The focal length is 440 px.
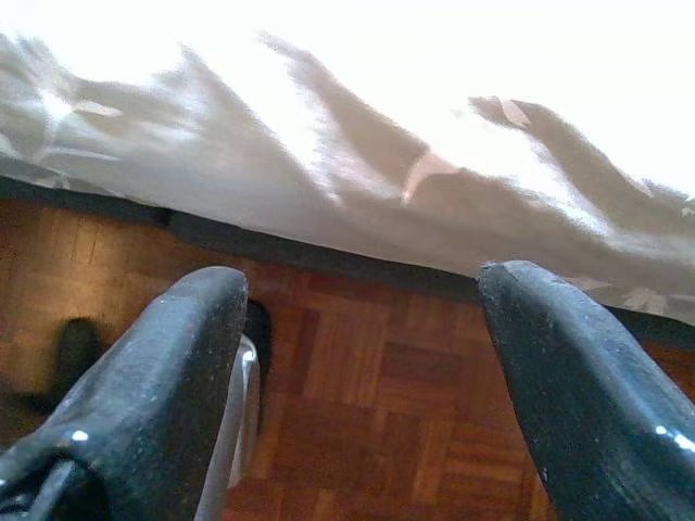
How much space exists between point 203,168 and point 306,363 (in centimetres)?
49.6

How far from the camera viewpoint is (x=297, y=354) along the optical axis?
0.70 meters

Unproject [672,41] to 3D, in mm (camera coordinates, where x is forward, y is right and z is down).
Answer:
(218, 165, -107)

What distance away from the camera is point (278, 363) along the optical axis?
2.265 feet

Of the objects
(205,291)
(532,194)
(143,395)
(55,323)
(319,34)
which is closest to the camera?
(143,395)

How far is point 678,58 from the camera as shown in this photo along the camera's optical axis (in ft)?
0.72

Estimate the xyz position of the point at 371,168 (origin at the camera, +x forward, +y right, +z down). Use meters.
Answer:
(0.235, 0.015, -0.047)

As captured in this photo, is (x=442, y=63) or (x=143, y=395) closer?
(x=143, y=395)

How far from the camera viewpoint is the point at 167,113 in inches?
8.72

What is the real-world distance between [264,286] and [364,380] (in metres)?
0.22

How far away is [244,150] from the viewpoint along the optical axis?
9.27 inches

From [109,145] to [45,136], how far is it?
0.03m

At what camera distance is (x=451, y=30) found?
0.677ft

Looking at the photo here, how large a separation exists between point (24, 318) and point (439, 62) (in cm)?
70.2

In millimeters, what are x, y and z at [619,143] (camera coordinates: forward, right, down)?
(223, 143, -58)

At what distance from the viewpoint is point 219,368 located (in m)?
0.08

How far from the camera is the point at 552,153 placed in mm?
225

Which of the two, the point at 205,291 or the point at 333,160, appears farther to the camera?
the point at 333,160

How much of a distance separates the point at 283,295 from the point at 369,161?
1.582ft

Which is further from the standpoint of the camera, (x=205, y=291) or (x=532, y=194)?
(x=532, y=194)

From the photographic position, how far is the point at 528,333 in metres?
0.08

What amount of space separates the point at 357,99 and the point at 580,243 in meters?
0.16

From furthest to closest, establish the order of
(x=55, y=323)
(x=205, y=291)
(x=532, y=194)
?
(x=55, y=323) > (x=532, y=194) > (x=205, y=291)
